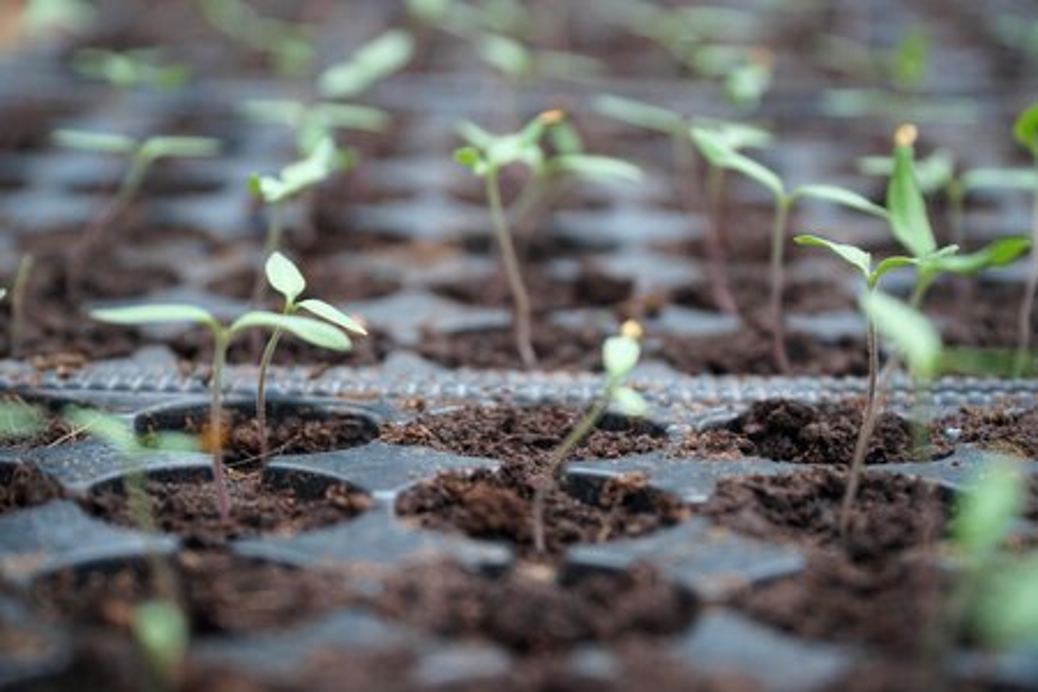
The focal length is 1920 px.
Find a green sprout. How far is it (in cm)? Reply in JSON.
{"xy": [220, 356], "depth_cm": 27.5}
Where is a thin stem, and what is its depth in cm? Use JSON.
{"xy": [863, 430], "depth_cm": 28.9}
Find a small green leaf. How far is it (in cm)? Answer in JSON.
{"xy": [907, 199], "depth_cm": 30.2}
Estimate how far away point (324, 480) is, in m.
0.299
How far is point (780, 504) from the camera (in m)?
0.288
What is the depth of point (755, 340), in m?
0.377
